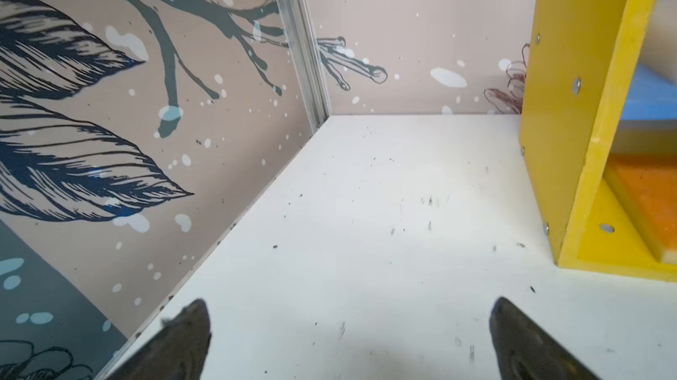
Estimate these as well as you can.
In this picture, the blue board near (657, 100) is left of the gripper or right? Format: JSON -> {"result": "right"}
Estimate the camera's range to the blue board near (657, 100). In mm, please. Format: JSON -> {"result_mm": 162}
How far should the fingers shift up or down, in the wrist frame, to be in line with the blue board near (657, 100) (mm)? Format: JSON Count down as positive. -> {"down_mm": -38}
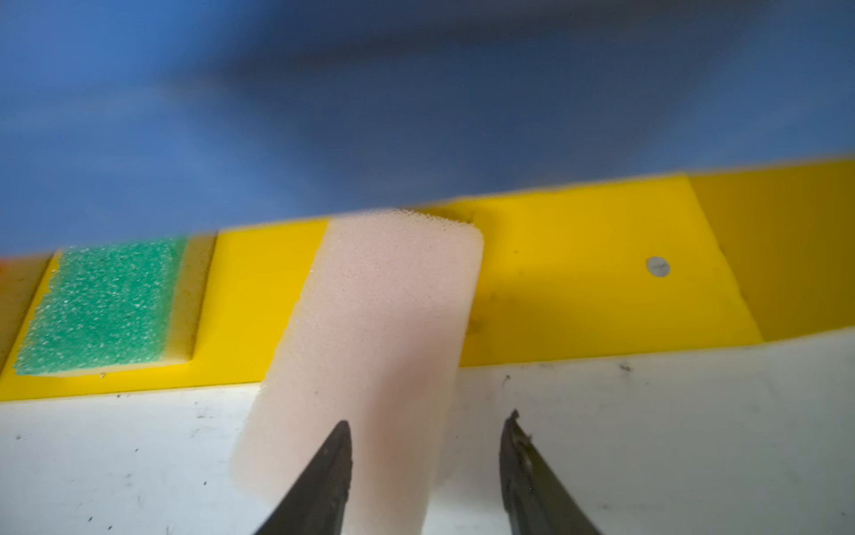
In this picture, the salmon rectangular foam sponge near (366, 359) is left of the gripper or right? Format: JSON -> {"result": "left"}
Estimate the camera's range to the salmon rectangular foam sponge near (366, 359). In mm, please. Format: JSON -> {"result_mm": 114}
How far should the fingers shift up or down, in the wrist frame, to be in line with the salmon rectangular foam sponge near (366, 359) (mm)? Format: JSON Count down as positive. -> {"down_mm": -6}
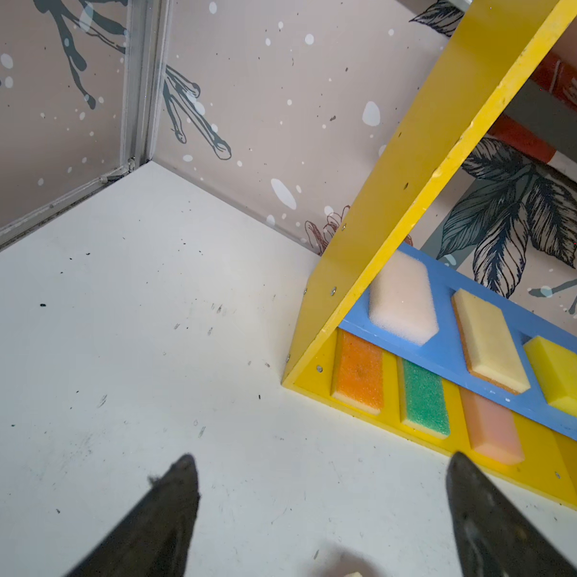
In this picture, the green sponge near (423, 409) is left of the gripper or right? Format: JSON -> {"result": "right"}
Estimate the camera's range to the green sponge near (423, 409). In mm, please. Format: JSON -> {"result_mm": 451}
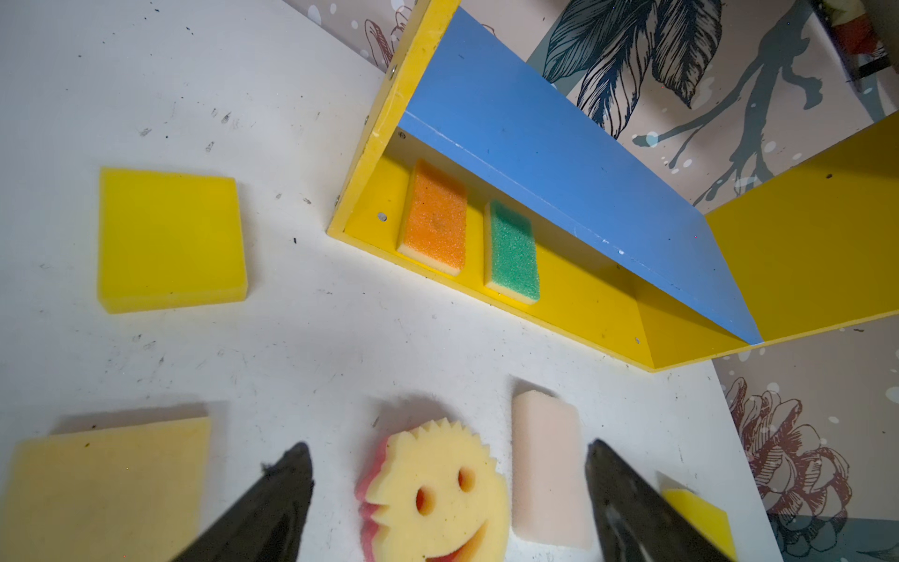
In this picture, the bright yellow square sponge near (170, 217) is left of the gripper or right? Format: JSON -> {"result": "left"}
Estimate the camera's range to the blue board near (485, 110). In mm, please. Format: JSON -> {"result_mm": 249}
